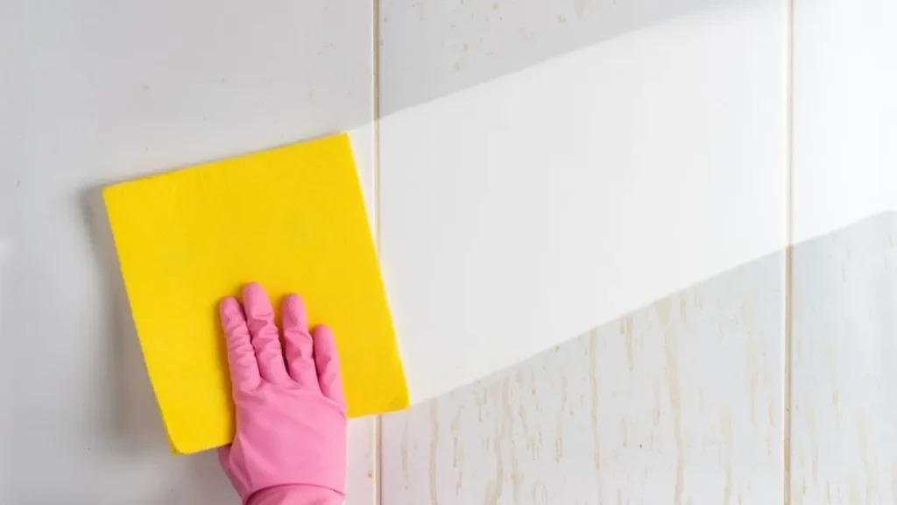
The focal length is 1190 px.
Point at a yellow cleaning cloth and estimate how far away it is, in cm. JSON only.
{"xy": [240, 248], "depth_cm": 94.4}
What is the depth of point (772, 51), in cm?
97.7
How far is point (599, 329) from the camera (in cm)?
97.8
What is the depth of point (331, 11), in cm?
96.0
